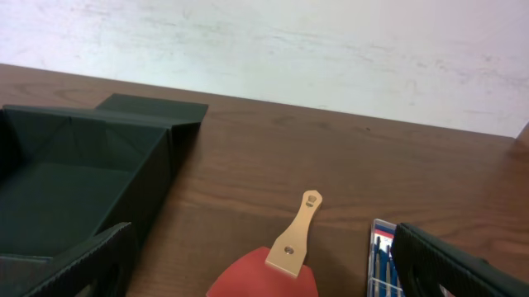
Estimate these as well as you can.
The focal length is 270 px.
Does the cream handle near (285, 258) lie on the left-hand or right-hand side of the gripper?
Right, no doubt.

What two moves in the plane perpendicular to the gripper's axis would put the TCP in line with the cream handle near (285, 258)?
It's 0.023 metres right and 0.140 metres down.

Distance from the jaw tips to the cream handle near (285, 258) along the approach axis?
Close to 0.124 metres.

